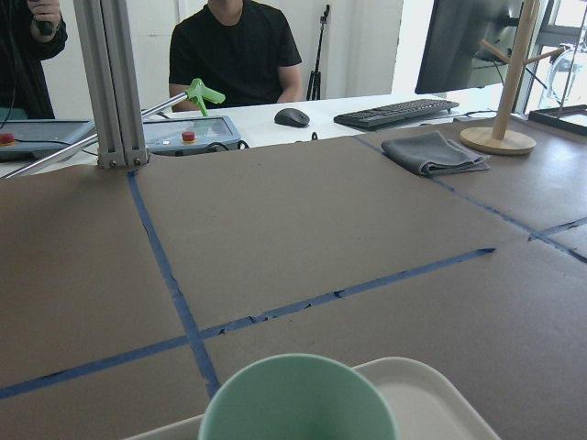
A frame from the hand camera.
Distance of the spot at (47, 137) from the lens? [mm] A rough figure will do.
967
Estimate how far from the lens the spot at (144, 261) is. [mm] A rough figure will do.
411
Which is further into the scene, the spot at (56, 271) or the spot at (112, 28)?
spot at (112, 28)
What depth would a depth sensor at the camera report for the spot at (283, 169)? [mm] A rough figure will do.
637
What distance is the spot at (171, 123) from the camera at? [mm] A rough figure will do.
1106
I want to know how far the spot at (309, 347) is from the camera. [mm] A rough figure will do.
318
